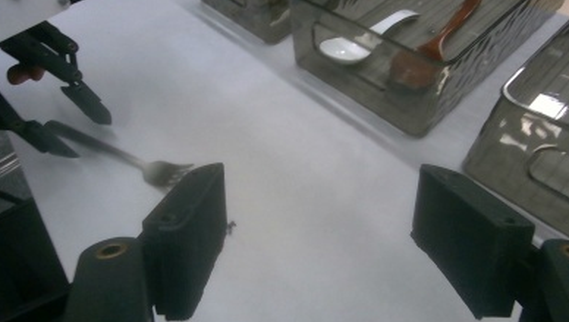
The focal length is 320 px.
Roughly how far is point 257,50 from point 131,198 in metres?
0.20

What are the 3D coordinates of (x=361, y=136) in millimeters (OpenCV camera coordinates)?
(65, -20, 266)

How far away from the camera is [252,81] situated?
1.051ft

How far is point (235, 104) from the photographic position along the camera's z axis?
11.98 inches

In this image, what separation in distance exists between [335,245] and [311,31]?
177mm

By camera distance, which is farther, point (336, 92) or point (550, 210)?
point (336, 92)

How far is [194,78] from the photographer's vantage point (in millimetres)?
333

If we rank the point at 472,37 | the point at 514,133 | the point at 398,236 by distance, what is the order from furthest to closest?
the point at 472,37
the point at 398,236
the point at 514,133

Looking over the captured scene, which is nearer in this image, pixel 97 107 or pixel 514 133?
pixel 514 133

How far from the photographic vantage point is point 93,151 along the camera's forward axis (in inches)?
11.43

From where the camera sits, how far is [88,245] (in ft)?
0.78

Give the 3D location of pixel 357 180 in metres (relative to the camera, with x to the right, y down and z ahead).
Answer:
(0.056, 0.015, 0.242)

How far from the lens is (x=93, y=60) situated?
0.37m

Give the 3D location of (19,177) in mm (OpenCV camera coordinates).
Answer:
(-940, 60, 1146)

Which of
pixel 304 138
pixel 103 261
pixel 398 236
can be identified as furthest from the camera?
pixel 304 138

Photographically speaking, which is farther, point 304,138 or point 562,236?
point 304,138

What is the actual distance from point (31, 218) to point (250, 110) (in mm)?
319

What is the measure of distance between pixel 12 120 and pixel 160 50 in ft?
0.58

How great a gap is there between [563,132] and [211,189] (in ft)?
0.59

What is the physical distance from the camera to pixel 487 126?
0.648 feet

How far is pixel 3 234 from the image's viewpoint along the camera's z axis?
384 mm

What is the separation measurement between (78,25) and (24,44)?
0.726 feet

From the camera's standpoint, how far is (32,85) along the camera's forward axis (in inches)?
13.93
